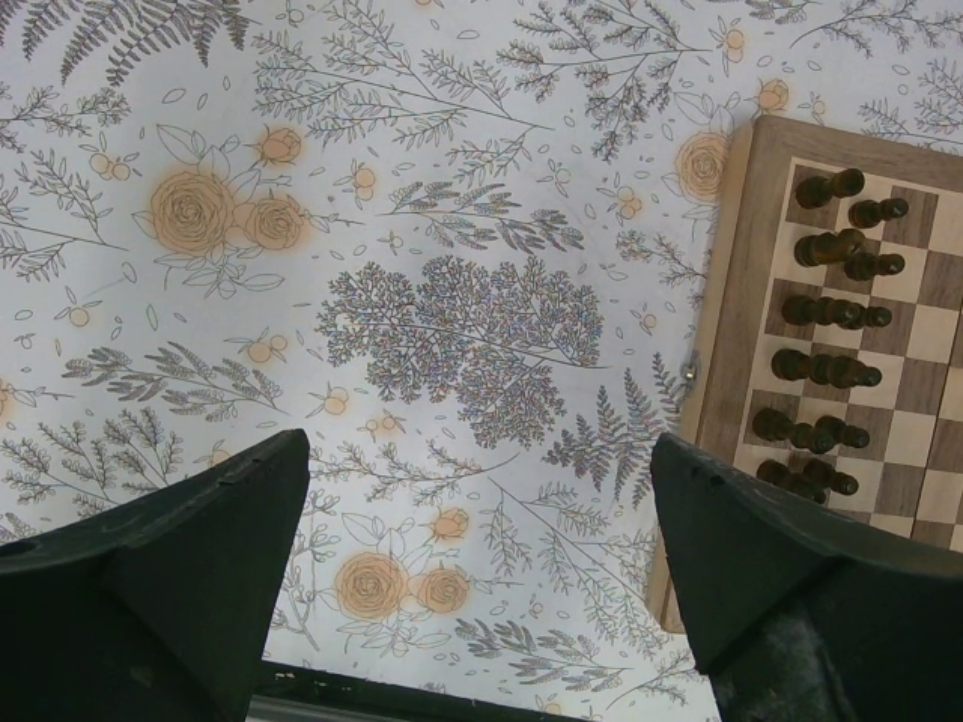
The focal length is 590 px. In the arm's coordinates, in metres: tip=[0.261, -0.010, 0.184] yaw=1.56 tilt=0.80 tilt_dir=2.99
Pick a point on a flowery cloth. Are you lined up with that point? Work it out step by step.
Flowery cloth: pixel (402, 229)
Going straight down, the gripper lands at: (433, 378)
Offset right in the picture ~ -0.018 m
Offset up in the picture ~ 0.080 m
Picture right, in the arm's axes = (cos(yaw), sin(yaw)) = (cos(1.56), sin(1.56)) = (0.011, 1.000)
Picture up, in the arm's axes = (-sin(yaw), cos(yaw)) = (-1.000, 0.011)
Move = offset right * picture right + offset up * picture up = -0.018 * (0.011, 1.000) + 0.080 * (-1.000, 0.011) = (-0.080, -0.017) m
New position = tip + move = (0.261, -0.010) + (-0.080, -0.017) = (0.181, -0.027) m
Distance to move = sqrt((-0.080)**2 + (-0.017)**2) = 0.082 m
Lined up (within 0.02 m)? 0.082 >= 0.02, so no
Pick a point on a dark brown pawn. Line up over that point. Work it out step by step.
Dark brown pawn: pixel (820, 248)
Going straight down, the gripper lands at: (433, 378)
Offset right in the picture ~ 0.194 m
Offset up in the picture ~ 0.072 m
Picture right, in the arm's axes = (cos(yaw), sin(yaw)) = (cos(1.56), sin(1.56)) = (0.011, 1.000)
Picture up, in the arm's axes = (-sin(yaw), cos(yaw)) = (-1.000, 0.011)
Move = offset right * picture right + offset up * picture up = 0.194 * (0.011, 1.000) + 0.072 * (-1.000, 0.011) = (-0.070, 0.195) m
New position = tip + move = (0.261, -0.010) + (-0.070, 0.195) = (0.191, 0.185) m
Distance to move = sqrt((-0.070)**2 + 0.195**2) = 0.207 m
Lined up to begin with (within 0.02 m)? 0.207 >= 0.02, so no
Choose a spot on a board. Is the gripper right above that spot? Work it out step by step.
Board: pixel (908, 470)
Going straight down, the gripper lands at: (433, 378)
Offset right in the picture ~ 0.275 m
Offset up in the picture ~ -0.051 m
Picture right, in the arm's axes = (cos(yaw), sin(yaw)) = (cos(1.56), sin(1.56)) = (0.011, 1.000)
Picture up, in the arm's axes = (-sin(yaw), cos(yaw)) = (-1.000, 0.011)
Move = offset right * picture right + offset up * picture up = 0.275 * (0.011, 1.000) + (-0.051) * (-1.000, 0.011) = (0.054, 0.274) m
New position = tip + move = (0.261, -0.010) + (0.054, 0.274) = (0.315, 0.264) m
Distance to move = sqrt(0.054**2 + 0.274**2) = 0.279 m
Lined up (within 0.02 m)? 0.279 >= 0.02, so no
